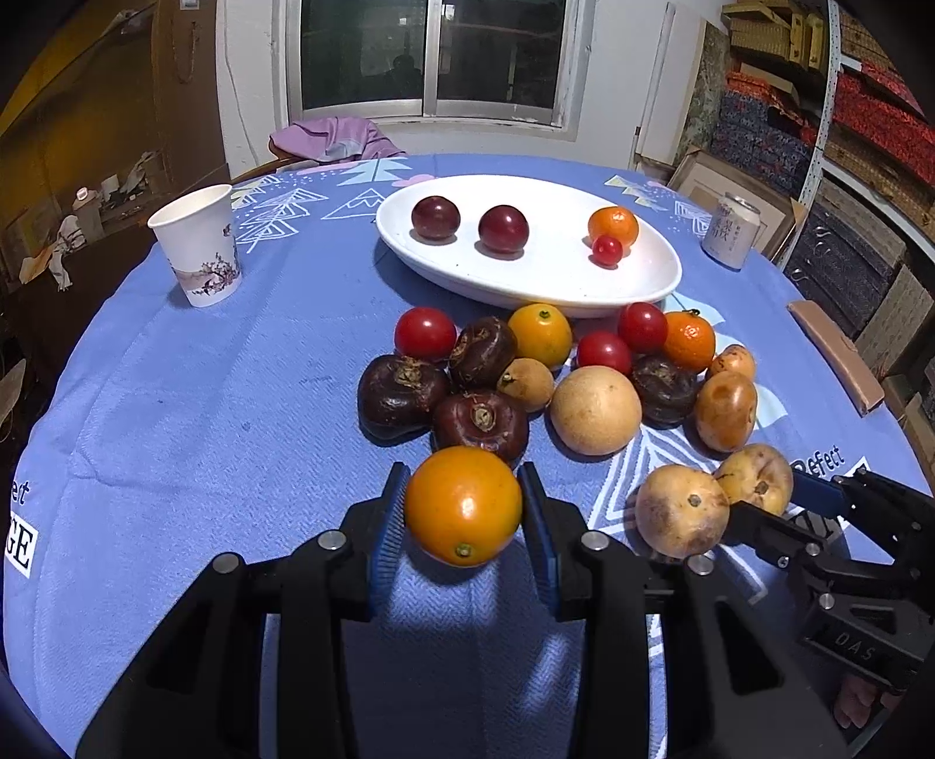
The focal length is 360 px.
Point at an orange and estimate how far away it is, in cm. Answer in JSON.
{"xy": [462, 509], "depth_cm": 9.4}
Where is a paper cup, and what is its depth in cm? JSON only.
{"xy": [193, 227], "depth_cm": 18.0}
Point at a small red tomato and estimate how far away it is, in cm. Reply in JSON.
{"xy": [602, 349], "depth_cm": 18.1}
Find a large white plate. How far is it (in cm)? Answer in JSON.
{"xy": [553, 270], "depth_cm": 26.4}
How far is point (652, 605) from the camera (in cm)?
6.2
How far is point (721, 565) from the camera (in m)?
0.123
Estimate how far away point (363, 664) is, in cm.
9.7
